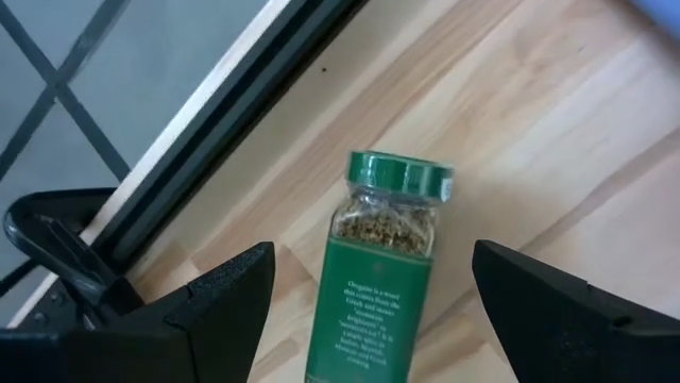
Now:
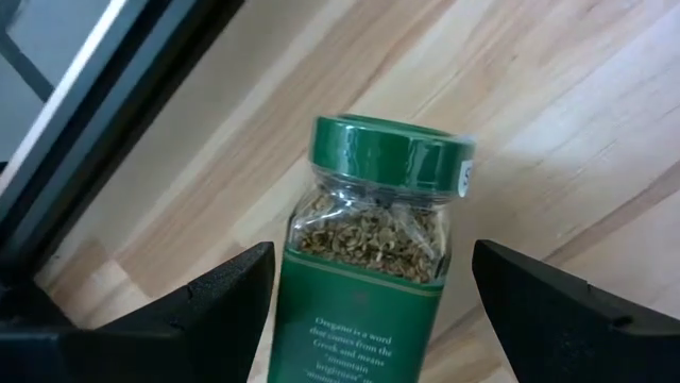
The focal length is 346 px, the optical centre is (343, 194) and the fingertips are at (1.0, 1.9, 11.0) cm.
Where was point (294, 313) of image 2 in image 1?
[334, 279]
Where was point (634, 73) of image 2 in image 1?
[561, 125]
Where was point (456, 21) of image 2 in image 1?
[442, 92]
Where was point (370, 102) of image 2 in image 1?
[385, 143]
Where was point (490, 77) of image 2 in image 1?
[467, 127]
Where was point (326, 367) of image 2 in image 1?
[354, 318]
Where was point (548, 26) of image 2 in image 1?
[504, 94]
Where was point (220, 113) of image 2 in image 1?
[280, 150]
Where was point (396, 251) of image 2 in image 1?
[402, 238]
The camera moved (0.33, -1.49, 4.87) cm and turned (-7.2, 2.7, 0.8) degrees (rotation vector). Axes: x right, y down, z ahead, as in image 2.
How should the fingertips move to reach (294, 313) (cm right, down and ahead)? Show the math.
In image 1: (334, 279)
Lens distortion: small
Without the rotation = (334, 279) rotated by (7.2, -2.7, -0.8) degrees = (319, 234)
Disparity in y = 234 - 313 = -79 px
Pixels from centre = 234 - 194 = 40 px
Depth = (focal length · move down - pixels from centre · move ahead) / disparity = (346 · (-1.49) - 40 · 4.87) / (-79) = (-515.54 - 194.8) / (-79) = -710.34 / (-79) = 9.0 cm
Right of the camera = (x - centre x) · depth / focal length = (294 - 343) · 9.0 / 346 = -1.3 cm
Down from the camera = (y - centre y) · depth / focal length = (313 - 194) · 9.0 / 346 = 3.1 cm
From the fingertips = (right, down, depth) - fingertips = (-1.3, 3.1, 9.0) - (1.0, 1.9, 11.0) = (-2.3, 1.2, -2.0) cm
Between the fingers? maybe
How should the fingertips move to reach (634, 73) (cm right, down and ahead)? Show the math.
In image 1: (561, 125)
Lens distortion: small
Without the rotation = (561, 125) rotated by (7.2, -2.7, -0.8) degrees = (544, 78)
Disparity in x = 544 - 634 = -90 px
Pixels from centre = 544 - 343 = 201 px
Depth = (focal length · move right - pixels from centre · move ahead) / disparity = (346 · 0.33 - 201 · 4.87) / (-90) = (114.18 - 978.87) / (-90) = -864.69 / (-90) = 9.6 cm
Right of the camera = (x - centre x) · depth / focal length = (634 - 343) · 9.6 / 346 = 8.1 cm
Down from the camera = (y - centre y) · depth / focal length = (73 - 194) · 9.6 / 346 = -3.4 cm
From the fingertips = (right, down, depth) - fingertips = (8.1, -3.4, 9.6) - (1.0, 1.9, 11.0) = (7.1, -5.3, -1.4) cm
Between the fingers? no
